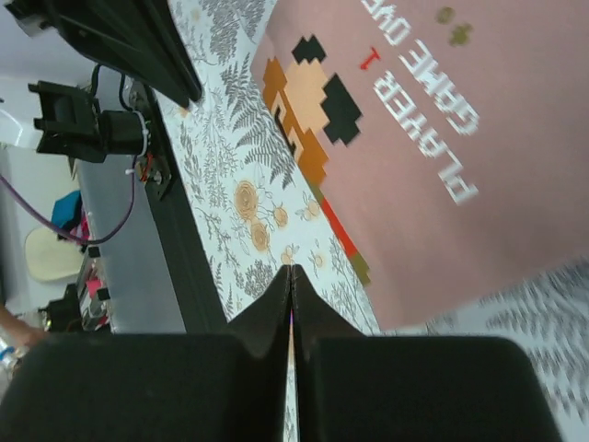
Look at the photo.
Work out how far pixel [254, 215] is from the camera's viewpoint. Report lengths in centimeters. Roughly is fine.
The estimated depth of pixel [254, 215] from the camera is 36 cm.
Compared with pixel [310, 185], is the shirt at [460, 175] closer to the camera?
Yes
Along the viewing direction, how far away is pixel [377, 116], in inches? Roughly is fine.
Pixel [377, 116] has a depth from the camera of 8 in.
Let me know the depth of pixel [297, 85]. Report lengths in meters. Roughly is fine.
Along the camera's viewing axis, pixel [297, 85] is 0.25 m out.
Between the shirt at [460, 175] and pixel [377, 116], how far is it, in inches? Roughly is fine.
The straight-line distance between pixel [377, 116] and the shirt at [460, 175] is 2 in.
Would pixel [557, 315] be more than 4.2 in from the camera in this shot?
Yes
